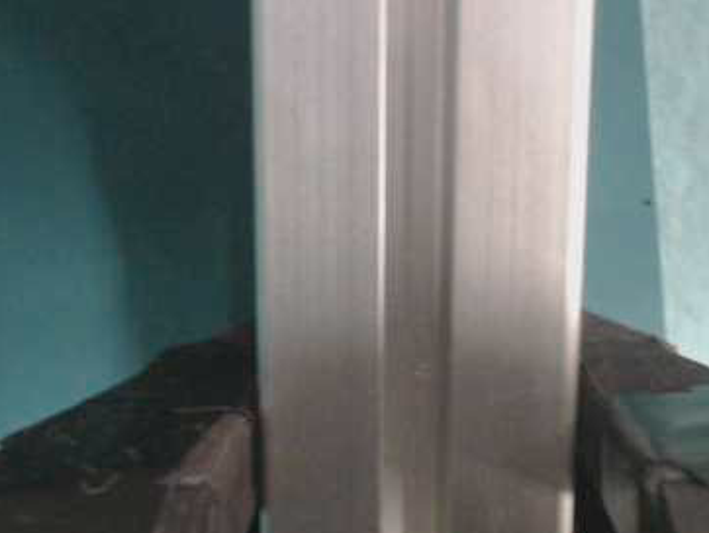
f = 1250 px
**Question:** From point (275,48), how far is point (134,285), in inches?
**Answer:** 3.0 inches

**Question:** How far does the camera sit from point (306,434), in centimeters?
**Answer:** 11.6 centimeters

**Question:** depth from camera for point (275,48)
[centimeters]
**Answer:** 10.9 centimeters

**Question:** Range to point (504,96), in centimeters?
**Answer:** 10.9 centimeters

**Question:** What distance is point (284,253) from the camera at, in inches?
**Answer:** 4.4 inches

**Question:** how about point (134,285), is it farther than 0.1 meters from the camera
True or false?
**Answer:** True

